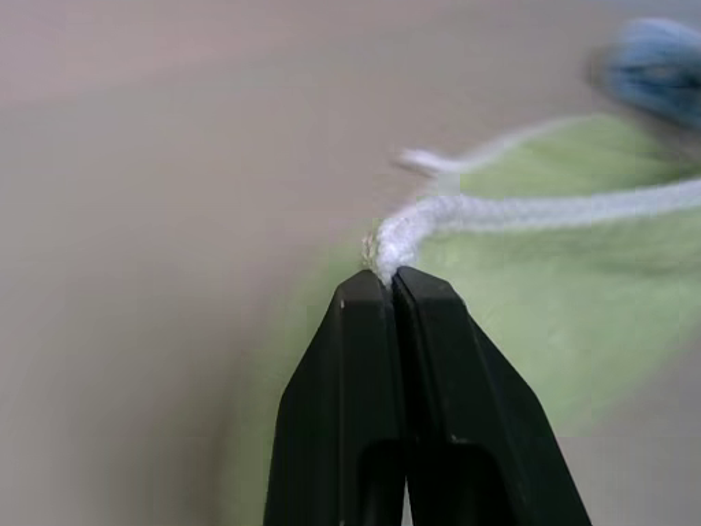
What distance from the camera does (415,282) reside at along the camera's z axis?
0.280 feet

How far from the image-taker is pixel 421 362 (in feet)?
0.223

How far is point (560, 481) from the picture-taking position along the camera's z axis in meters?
0.060

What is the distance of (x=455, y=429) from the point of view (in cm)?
6.0

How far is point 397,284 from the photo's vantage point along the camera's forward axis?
8.7 cm

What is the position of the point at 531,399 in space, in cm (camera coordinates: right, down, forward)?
(2.2, 1.7, 6.7)

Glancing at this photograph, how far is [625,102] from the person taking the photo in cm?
42.7

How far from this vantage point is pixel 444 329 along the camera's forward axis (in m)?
0.072

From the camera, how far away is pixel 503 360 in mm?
71

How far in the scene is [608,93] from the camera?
1.446ft
